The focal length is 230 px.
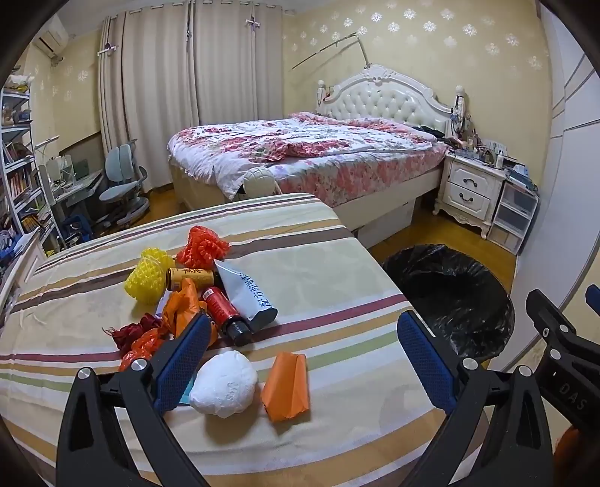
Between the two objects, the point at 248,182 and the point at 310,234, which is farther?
the point at 248,182

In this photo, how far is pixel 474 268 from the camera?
1.200 ft

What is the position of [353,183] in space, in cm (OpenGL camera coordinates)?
(20.8, 28.5, -90.2)

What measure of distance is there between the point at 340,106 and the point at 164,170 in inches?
88.06

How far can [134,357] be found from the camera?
0.128 meters

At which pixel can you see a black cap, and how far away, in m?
(239,333), 0.179 m

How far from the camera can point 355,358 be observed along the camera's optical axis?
0.578 feet

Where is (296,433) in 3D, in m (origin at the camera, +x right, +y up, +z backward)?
(-0.004, -0.128, -0.125)

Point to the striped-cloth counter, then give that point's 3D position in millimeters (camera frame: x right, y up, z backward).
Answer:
(319, 254), at (21, -3, -295)

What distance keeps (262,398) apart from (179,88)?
9.674ft

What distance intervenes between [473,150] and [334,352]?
80.46 inches

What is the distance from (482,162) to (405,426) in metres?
1.948

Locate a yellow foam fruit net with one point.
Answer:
(148, 275)

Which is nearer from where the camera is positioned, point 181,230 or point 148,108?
point 181,230

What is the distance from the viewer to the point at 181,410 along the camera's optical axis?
5.15 inches

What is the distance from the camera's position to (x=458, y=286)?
15.14 inches

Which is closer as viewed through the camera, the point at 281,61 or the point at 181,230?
the point at 181,230

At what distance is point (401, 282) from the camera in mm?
409

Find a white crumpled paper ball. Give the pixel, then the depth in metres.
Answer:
(224, 385), 0.125 metres

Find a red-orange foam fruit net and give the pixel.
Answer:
[202, 241]

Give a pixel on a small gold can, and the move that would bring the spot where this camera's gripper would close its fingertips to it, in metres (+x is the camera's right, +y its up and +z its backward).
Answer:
(189, 278), offset (-0.106, 0.010, -0.065)

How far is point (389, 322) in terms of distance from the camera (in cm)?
20.7

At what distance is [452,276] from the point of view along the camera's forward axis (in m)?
0.387
